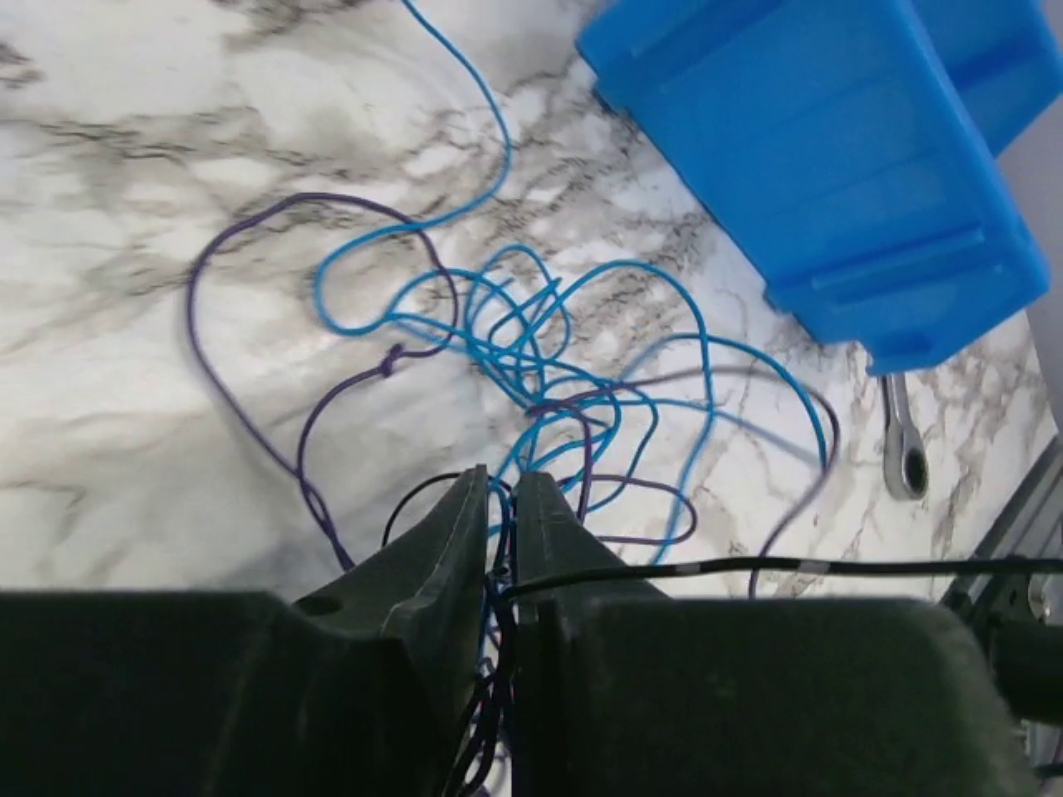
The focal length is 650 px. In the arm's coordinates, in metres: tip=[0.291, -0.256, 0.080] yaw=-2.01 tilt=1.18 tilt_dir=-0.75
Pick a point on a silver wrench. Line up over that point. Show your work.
Silver wrench: at (906, 469)
Going straight down, the gripper lands at: (388, 500)
Gap right in the image ≈ 0.324 m
Gap up in the image ≈ 0.028 m
Image right, in the arm's axes = (cos(yaw), sin(yaw)) = (cos(-2.01), sin(-2.01)) = (-0.425, -0.905)
Image up, in the arm's axes = (-sin(yaw), cos(yaw)) = (0.905, -0.425)
Move = gap right · image right + gap up · image up = 0.324 · (-0.425, -0.905) + 0.028 · (0.905, -0.425) = (-0.112, -0.305) m
Goal = tip + move = (0.291, -0.256) + (-0.112, -0.305) = (0.179, -0.561) m
Distance to move = √((-0.112)² + (-0.305)²) = 0.325 m
Lined up before the move (within 0.02 m)? 0.325 ≥ 0.02, so no
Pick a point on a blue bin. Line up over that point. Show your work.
Blue bin: at (836, 128)
Going straight down, the gripper lands at: (388, 500)
Gap right in the image ≈ 0.141 m
Gap up in the image ≈ 0.144 m
Image right, in the arm's axes = (cos(yaw), sin(yaw)) = (cos(-2.01), sin(-2.01)) = (-0.425, -0.905)
Image up, in the arm's axes = (-sin(yaw), cos(yaw)) = (0.905, -0.425)
Move = gap right · image right + gap up · image up = 0.141 · (-0.425, -0.905) + 0.144 · (0.905, -0.425) = (0.070, -0.189) m
Goal = tip + move = (0.291, -0.256) + (0.070, -0.189) = (0.361, -0.445) m
Distance to move = √(0.070² + (-0.189)²) = 0.202 m
Lined up before the move (within 0.02 m)? 0.202 ≥ 0.02, so no
